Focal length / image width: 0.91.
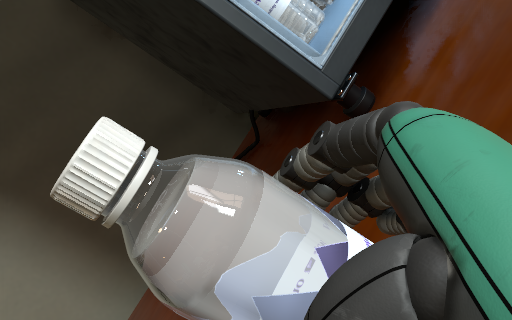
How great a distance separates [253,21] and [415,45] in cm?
13.9

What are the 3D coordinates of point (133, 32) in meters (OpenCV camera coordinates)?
(-0.155, -0.161, 0.591)

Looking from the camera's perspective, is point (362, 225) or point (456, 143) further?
point (362, 225)

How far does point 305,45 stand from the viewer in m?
0.391

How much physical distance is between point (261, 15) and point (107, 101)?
419 mm

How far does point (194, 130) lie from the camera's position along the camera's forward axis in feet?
2.505

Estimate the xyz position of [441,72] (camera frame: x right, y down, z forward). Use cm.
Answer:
(13.2, -6.2, 33.2)

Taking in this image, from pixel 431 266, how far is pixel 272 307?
0.221 feet

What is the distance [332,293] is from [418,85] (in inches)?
11.07

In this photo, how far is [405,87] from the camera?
0.366 metres

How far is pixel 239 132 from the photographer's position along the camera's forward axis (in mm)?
782

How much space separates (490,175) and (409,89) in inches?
10.94

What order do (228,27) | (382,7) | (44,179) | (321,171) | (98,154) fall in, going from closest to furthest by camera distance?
(98,154), (321,171), (228,27), (382,7), (44,179)

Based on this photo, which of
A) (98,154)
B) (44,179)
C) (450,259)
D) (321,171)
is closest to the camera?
(450,259)

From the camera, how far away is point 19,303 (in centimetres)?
72.7

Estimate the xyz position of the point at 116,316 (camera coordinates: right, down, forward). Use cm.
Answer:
(-22.9, 25.7, 76.6)

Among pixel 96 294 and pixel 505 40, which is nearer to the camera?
pixel 505 40

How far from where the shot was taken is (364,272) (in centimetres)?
9.9

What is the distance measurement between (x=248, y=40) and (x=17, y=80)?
474 mm

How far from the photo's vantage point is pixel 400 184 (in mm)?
113

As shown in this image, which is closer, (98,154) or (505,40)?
(98,154)

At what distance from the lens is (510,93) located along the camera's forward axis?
25.7cm

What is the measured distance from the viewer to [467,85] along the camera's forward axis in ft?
0.972
